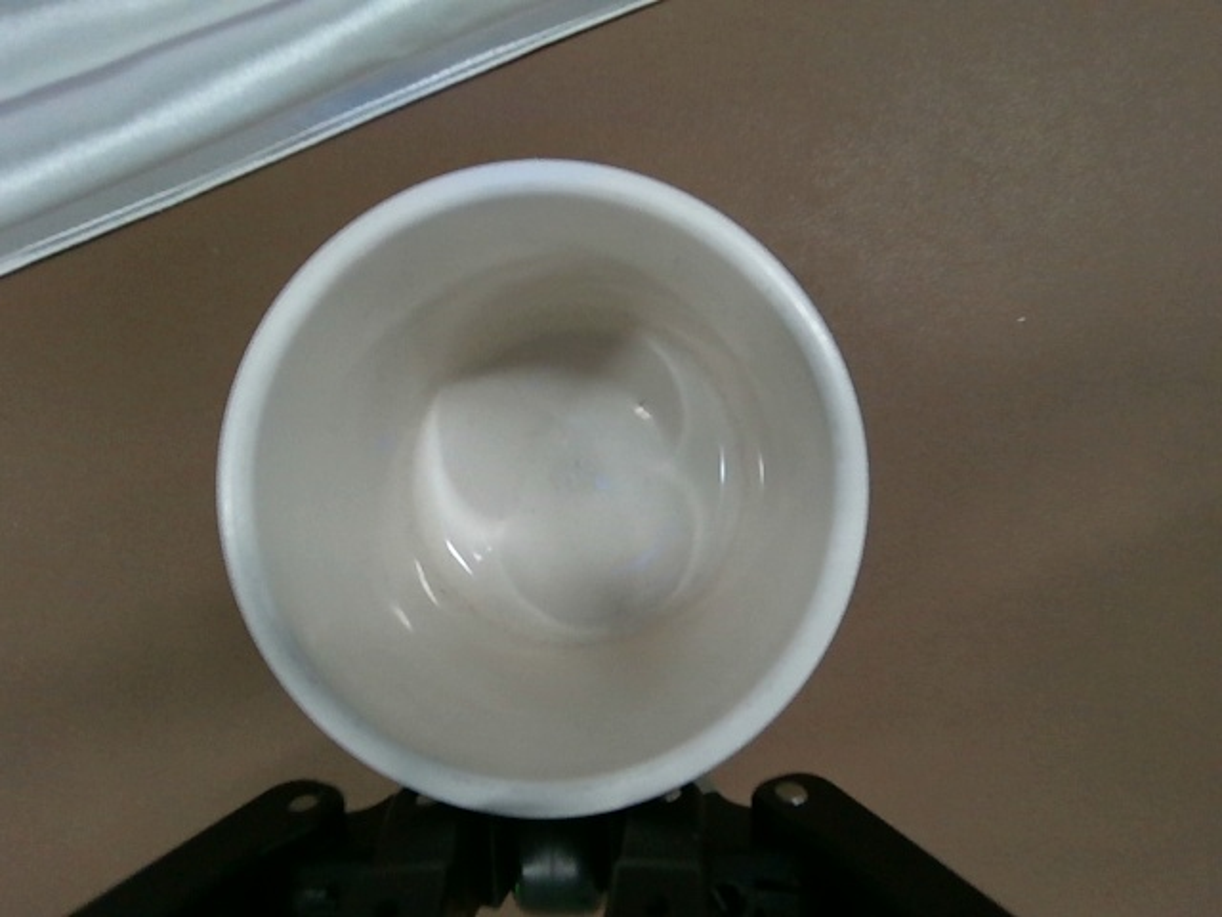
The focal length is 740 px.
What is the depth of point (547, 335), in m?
0.168
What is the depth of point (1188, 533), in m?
0.190
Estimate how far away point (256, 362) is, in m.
0.105
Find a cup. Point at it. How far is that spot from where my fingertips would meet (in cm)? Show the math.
Where the fingertips would meet: pixel (566, 730), depth ≈ 16.4 cm
Cup: pixel (541, 476), depth ≈ 17.6 cm
Forward = object depth − fingertip depth = 17.6 − 16.4 = 1.2 cm
Right of the fingertips ≈ -0.7 cm
Down from the fingertips ≈ -5.6 cm
Distance = √(forward² + right² + down²) = √(1.2² + (-0.7)² + (-5.6)²) = 5.8 cm
